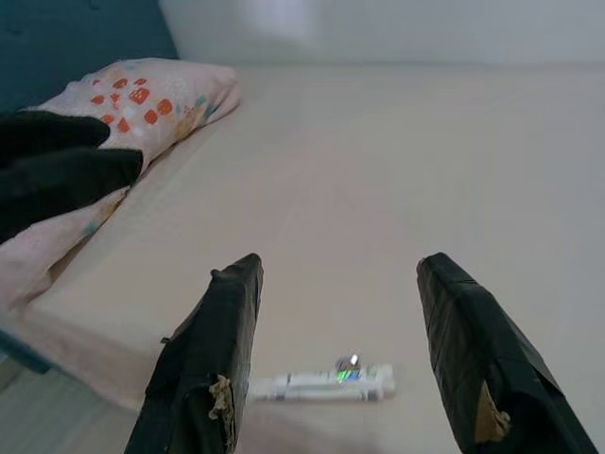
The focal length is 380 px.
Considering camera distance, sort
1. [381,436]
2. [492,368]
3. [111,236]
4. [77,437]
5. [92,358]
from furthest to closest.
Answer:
1. [77,437]
2. [111,236]
3. [92,358]
4. [381,436]
5. [492,368]

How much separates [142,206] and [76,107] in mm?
235

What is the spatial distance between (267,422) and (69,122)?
0.316 metres

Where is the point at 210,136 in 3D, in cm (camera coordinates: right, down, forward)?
(-19.8, -18.5, 83.7)

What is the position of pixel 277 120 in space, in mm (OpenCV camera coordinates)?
(-51, -218, 829)

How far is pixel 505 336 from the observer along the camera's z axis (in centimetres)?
6.9

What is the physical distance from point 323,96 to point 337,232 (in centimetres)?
44.1

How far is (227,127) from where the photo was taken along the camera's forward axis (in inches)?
33.48

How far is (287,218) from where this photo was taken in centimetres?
58.8

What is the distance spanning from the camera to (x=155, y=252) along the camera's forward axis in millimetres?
596

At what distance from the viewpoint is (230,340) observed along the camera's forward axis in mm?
68

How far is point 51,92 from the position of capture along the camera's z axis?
2.905 feet

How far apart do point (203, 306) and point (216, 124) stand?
0.848m

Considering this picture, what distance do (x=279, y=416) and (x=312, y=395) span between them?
0.126 feet

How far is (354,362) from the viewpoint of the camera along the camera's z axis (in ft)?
1.296

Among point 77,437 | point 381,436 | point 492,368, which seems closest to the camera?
point 492,368

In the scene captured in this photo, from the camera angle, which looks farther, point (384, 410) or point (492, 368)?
point (384, 410)

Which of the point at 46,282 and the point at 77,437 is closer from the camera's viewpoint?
the point at 46,282

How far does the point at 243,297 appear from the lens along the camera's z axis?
0.078 meters

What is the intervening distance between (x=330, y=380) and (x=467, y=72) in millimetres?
762

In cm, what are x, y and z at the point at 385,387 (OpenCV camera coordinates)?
(8.1, 16.0, 37.0)

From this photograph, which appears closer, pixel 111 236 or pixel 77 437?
pixel 111 236

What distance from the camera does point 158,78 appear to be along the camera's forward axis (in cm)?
80.6
